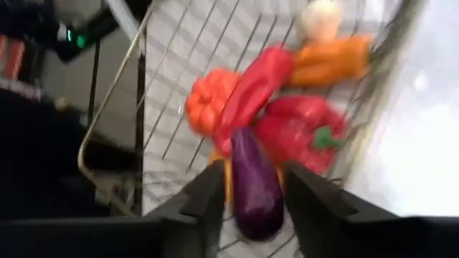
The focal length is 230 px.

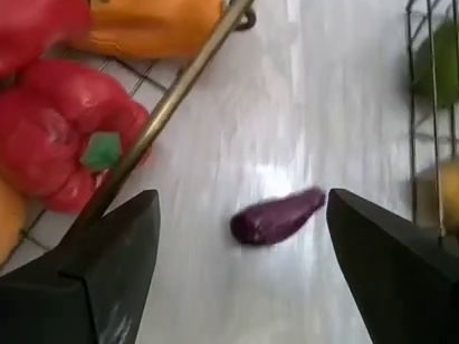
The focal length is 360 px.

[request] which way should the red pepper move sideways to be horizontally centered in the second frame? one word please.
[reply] right
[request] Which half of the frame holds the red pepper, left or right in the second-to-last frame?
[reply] right
